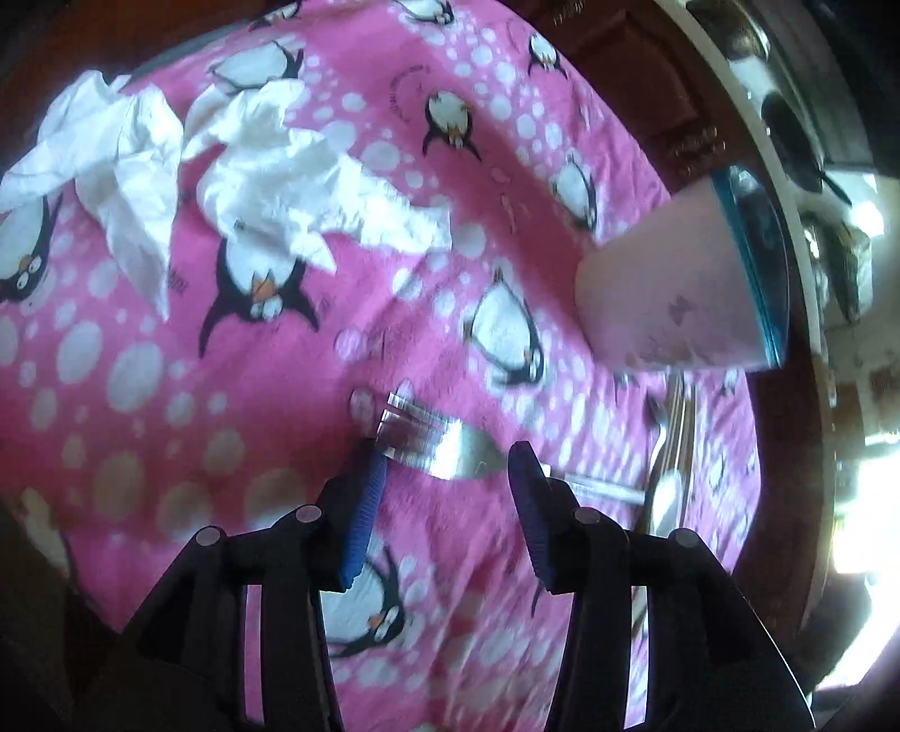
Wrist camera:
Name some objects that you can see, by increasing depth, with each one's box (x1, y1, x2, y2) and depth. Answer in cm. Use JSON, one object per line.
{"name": "white crumpled tissue", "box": [182, 79, 451, 273], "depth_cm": 9.0}
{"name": "silver metal fork", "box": [376, 392, 645, 505], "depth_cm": 12.4}
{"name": "white plastic container", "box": [575, 166, 789, 371], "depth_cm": 12.9}
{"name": "metal spoon", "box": [632, 470, 684, 637], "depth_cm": 22.0}
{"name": "metal spoon", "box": [646, 394, 669, 480], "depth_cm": 24.3}

